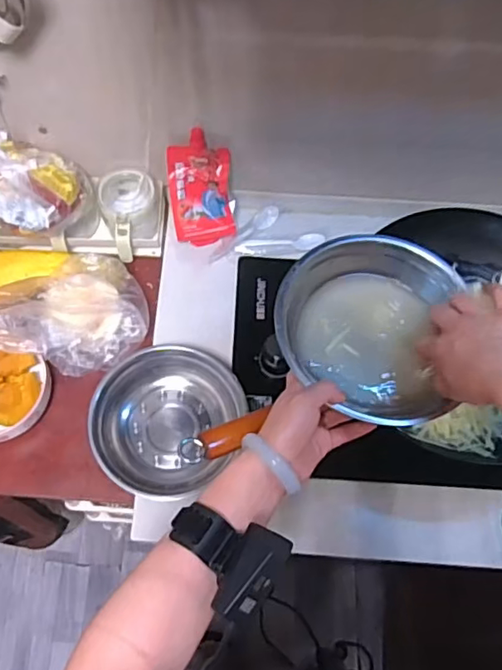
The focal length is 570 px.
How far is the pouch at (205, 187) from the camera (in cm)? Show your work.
Endpoints: (195, 128), (205, 246)
True size: about 16.7 cm
Apparent size = sqrt((205 - 195)^2 + (246 - 128)^2) = 118 px
Distance from the camera = focal length * true size / apparent size = 570 * 16.7 / 118 = 80.7 cm
